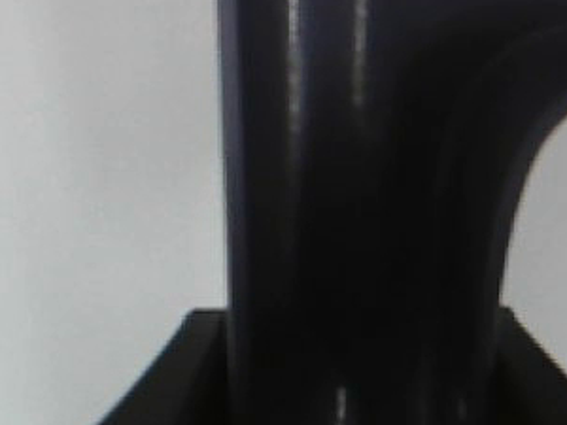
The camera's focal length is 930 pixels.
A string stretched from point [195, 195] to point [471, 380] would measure 12.0cm.
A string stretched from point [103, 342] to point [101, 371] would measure 0.8cm.
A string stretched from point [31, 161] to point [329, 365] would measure 11.1cm.
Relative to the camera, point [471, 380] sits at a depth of 11.0cm.
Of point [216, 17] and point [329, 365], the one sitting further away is point [216, 17].
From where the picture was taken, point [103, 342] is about 23.5cm away.
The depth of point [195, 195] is 21.9cm.
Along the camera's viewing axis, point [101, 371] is 23.7cm out.
